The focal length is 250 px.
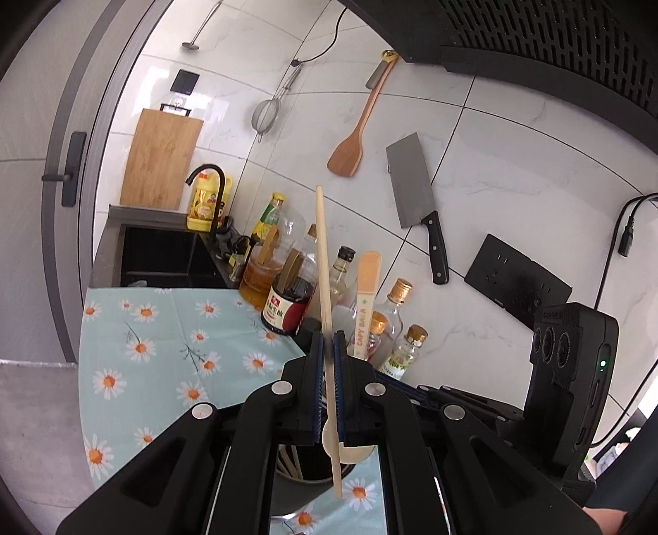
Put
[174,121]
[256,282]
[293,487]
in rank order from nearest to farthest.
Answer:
[293,487] → [256,282] → [174,121]

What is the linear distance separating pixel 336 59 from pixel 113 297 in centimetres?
92.0

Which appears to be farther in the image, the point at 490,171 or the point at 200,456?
the point at 490,171

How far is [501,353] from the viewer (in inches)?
12.91

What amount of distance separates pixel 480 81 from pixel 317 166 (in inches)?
18.39

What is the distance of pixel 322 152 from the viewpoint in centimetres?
64.6

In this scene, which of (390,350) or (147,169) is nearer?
(390,350)

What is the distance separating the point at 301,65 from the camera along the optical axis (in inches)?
29.99

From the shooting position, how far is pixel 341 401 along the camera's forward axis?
75 mm

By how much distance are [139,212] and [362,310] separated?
979mm

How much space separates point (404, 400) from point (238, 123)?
42.23 inches

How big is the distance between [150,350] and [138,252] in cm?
60.7

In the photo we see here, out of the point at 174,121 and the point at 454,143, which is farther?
the point at 174,121

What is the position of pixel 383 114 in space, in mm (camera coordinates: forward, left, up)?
(508, -125, 356)

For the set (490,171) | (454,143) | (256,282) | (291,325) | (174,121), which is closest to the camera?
(490,171)

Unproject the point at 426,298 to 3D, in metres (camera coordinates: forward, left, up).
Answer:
(0.434, -0.175, -0.056)

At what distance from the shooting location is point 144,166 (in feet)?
2.279

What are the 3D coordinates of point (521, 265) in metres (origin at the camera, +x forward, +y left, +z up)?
(0.311, -0.295, 0.005)

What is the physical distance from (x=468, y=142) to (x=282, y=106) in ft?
2.355

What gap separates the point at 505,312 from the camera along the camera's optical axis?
331mm

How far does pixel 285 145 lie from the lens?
2.538ft

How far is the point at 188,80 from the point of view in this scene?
0.628m

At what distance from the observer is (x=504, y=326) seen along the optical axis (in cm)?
32.9
